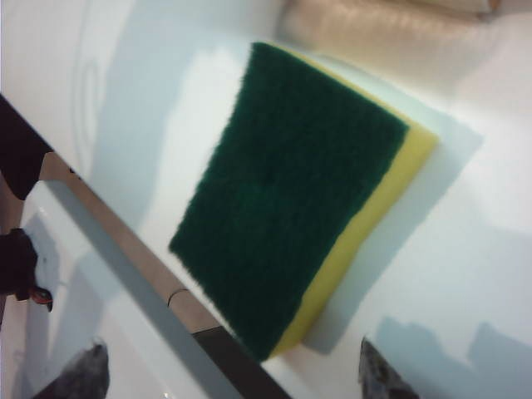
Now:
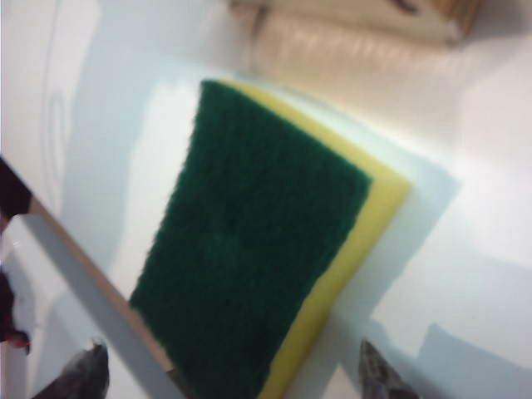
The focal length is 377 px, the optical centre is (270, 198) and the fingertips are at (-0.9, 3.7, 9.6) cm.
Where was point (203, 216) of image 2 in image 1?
[244, 166]
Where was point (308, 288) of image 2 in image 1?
[342, 227]
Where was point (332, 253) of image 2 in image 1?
[368, 192]
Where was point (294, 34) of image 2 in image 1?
[335, 7]
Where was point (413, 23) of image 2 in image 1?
out of view
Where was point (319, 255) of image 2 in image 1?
[356, 195]
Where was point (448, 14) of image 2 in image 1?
out of view
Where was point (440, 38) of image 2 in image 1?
[472, 11]
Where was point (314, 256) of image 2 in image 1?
[351, 196]
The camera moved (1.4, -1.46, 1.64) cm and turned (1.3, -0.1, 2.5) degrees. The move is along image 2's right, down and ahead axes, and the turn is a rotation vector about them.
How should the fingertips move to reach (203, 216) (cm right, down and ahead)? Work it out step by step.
In image 1: (244, 166)
Lens distortion: small
With the camera's turn undone = (244, 166) rotated by (-1.3, 0.1, -2.5) degrees = (244, 176)
Parallax in x = 244 - 203 = 41 px
Pixels from centre = 244 - 270 = -26 px
Depth = (focal length * move right - pixels from centre * move ahead) / parallax = (377 * 1.4 - (-26) * 1.64) / 41 = (527.8 - (-42.64)) / 41 = 570.44 / 41 = 13.9 cm
Right of the camera = (x - centre x) * depth / focal length = (203 - 270) * 13.9 / 377 = -2.5 cm
Down from the camera = (y - centre y) * depth / focal length = (216 - 198) * 13.9 / 377 = 0.7 cm
From the fingertips = (right, down, depth) - fingertips = (-2.5, 0.7, 13.9) - (-0.9, 3.7, 9.6) = (-1.6, -3.0, 4.3) cm
If I closed now, would that point be between the fingertips? no
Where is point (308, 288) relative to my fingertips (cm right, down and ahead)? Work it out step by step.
In image 1: (342, 227)
Lens distortion: small
With the camera's turn undone = (342, 227) rotated by (-1.3, 0.1, -2.5) degrees = (344, 232)
Parallax in y = 232 - 288 = -56 px
Pixels from centre = 232 - 198 = 34 px
Depth = (focal length * move down - pixels from centre * move ahead) / parallax = (377 * (-1.46) - 34 * 1.64) / (-56) = (-550.42 - 55.76) / (-56) = -606.18 / (-56) = 10.8 cm
Right of the camera = (x - centre x) * depth / focal length = (308 - 270) * 10.8 / 377 = 1.1 cm
Down from the camera = (y - centre y) * depth / focal length = (288 - 198) * 10.8 / 377 = 2.6 cm
From the fingertips = (right, down, depth) - fingertips = (1.1, 2.6, 10.8) - (-0.9, 3.7, 9.6) = (2.0, -1.1, 1.2) cm
If I closed now, would that point be between the fingertips? no
